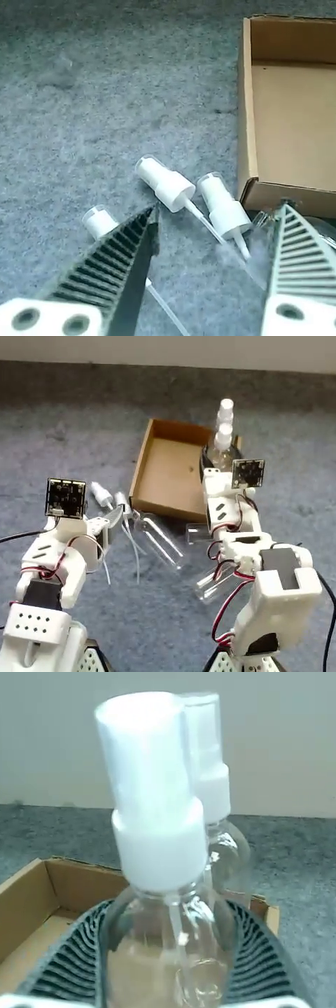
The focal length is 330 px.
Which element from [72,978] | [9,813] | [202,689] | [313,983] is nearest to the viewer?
[72,978]

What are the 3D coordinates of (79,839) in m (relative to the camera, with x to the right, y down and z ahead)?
(-0.085, -0.001, 0.319)

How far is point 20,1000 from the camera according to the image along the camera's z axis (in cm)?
7.2

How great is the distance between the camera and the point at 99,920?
106mm

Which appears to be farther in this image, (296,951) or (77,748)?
(77,748)

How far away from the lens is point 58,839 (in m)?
0.319

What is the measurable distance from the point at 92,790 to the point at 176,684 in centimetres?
14.3

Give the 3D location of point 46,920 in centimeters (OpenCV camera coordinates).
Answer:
(-8.0, 5.3, 22.1)

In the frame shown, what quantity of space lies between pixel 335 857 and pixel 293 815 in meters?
0.079

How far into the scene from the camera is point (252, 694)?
29.3 centimetres

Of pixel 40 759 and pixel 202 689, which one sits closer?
pixel 202 689

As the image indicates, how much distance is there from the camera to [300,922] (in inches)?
8.33

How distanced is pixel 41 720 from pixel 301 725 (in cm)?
25.5

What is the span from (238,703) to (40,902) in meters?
0.237

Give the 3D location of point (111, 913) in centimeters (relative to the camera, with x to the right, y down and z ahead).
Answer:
(-1.8, 2.4, 10.5)

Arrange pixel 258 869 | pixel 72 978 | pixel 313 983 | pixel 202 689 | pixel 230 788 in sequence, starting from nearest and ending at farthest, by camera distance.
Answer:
pixel 72 978
pixel 313 983
pixel 258 869
pixel 202 689
pixel 230 788

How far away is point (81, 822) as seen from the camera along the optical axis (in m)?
0.348

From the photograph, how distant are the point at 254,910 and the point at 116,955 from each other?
10.0cm

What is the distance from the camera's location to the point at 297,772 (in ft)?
1.046

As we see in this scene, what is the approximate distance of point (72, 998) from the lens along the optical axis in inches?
3.13

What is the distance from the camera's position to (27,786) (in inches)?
14.97

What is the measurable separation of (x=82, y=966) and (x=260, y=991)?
0.046m

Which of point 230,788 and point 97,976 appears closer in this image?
point 97,976
